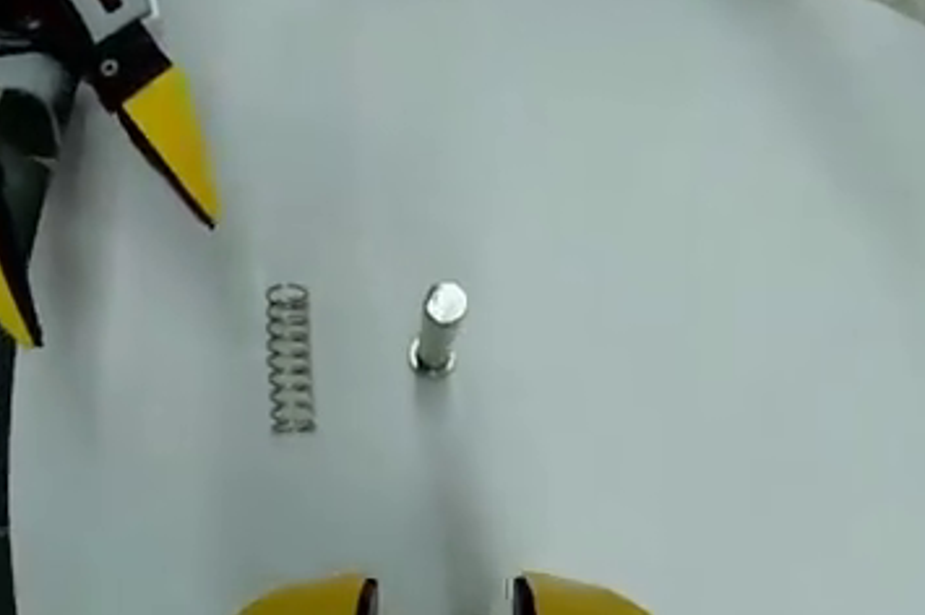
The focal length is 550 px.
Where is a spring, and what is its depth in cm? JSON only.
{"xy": [285, 298], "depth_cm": 20.5}
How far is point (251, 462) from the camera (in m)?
0.186
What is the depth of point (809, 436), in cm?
20.1
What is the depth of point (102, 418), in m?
0.186
